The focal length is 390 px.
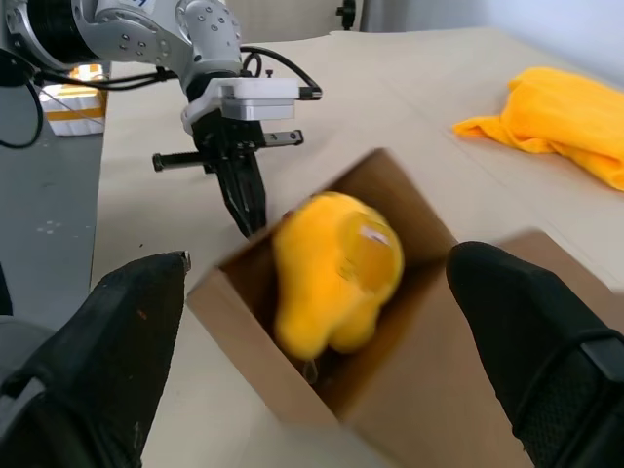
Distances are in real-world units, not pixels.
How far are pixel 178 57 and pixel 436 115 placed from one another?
0.359 meters

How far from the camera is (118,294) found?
69 mm

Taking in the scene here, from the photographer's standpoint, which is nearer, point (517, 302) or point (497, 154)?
point (517, 302)

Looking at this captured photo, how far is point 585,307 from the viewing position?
0.066 m

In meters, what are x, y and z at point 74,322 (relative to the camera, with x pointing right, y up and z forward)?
(-0.039, -0.015, 0.065)

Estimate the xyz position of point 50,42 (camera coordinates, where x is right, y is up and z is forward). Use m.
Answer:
(-0.188, 0.139, 0.281)

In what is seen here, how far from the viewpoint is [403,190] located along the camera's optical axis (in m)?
0.245

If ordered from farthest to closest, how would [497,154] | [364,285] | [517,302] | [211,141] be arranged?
[497,154] → [211,141] → [364,285] → [517,302]

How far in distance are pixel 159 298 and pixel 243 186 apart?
21.4 cm

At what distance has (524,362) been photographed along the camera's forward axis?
0.225ft

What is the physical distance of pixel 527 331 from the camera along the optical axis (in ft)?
0.222

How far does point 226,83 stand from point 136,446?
0.232 meters

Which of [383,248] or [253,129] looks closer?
[383,248]

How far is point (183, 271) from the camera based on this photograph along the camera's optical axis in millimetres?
99

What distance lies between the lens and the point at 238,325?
17.5 centimetres

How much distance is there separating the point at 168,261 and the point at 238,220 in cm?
20.1

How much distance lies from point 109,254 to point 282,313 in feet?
0.617

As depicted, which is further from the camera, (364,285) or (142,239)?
(142,239)

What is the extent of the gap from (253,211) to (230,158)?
4.3 cm

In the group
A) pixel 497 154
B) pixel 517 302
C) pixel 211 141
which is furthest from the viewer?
pixel 497 154

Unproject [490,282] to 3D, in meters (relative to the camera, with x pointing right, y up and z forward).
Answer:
(0.039, -0.011, 0.081)

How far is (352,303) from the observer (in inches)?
7.68

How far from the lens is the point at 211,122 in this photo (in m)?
0.282
